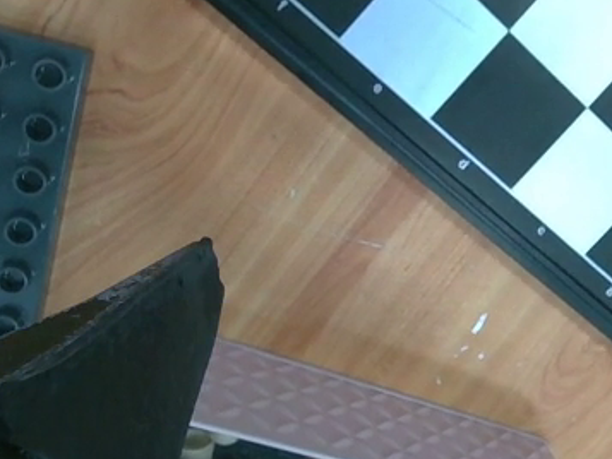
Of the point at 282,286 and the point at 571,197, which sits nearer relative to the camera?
the point at 571,197

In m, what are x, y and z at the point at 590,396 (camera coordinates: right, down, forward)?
(0.111, 0.066, 0.280)

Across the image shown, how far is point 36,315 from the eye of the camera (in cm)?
25.1

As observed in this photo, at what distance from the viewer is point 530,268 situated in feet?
0.813

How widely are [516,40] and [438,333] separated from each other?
110 mm

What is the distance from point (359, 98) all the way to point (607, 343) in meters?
0.137

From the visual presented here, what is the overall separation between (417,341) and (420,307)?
0.014 m

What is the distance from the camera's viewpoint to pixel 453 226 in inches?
9.97

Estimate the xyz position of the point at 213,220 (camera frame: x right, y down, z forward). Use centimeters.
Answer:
(-2.9, -0.3, 24.9)

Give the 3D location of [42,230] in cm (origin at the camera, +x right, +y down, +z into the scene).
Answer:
(-7.8, 0.0, 24.1)

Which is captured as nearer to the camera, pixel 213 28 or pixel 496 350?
pixel 213 28

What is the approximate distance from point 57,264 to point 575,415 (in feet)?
0.639

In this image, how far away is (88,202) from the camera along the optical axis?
246 mm

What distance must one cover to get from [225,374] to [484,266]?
9.4 cm

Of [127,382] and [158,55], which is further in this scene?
[158,55]

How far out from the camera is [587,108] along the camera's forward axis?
0.218 m

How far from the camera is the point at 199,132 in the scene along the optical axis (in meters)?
0.239

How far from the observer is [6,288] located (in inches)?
9.62

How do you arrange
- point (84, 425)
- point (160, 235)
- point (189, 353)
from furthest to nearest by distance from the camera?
point (160, 235) → point (189, 353) → point (84, 425)

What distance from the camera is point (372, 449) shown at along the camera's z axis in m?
0.234

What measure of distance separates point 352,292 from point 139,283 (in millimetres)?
145

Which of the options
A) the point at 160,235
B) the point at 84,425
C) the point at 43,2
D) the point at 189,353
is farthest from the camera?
the point at 160,235

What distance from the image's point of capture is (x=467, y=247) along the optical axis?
0.839ft
